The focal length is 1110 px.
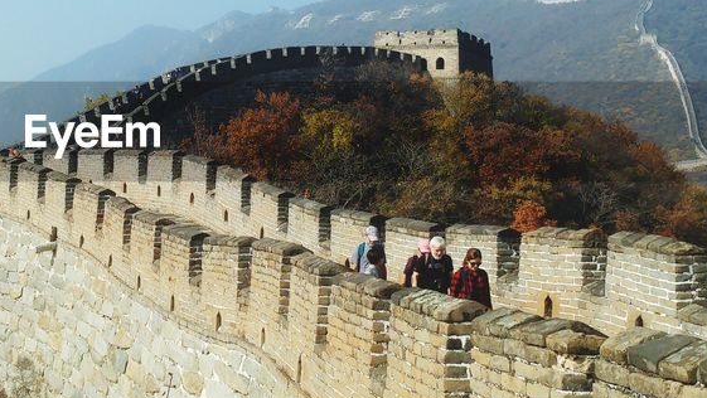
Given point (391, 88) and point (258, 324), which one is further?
point (391, 88)

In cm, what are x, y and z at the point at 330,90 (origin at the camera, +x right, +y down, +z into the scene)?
(-75, -355, 3613)

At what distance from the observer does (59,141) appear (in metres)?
25.3

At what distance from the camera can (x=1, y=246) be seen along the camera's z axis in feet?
55.4

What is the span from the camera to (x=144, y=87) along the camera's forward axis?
31.8m

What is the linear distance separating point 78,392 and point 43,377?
5.43ft

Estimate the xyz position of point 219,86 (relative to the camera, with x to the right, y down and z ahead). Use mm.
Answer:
(-3961, -3341, 32652)

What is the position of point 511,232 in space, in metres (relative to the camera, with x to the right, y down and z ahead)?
(1.18, 0.25, 8.62)

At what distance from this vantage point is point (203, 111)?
31.4m

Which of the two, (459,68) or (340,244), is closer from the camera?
(340,244)

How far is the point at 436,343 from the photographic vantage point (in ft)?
15.8

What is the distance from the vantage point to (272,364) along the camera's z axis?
7.62 metres

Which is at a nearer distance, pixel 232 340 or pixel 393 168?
pixel 232 340

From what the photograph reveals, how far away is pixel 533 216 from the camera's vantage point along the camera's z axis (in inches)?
993

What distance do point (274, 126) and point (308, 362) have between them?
2344 cm

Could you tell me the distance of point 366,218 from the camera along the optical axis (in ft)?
32.5

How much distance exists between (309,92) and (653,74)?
145 feet

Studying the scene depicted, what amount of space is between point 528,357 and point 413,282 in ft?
14.0

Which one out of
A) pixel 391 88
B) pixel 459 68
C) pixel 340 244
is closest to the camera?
pixel 340 244

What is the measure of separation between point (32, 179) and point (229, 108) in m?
16.4

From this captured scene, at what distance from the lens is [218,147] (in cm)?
2868

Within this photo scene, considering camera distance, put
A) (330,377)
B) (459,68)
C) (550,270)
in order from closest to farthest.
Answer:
(330,377) < (550,270) < (459,68)

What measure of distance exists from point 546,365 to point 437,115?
29.0 metres
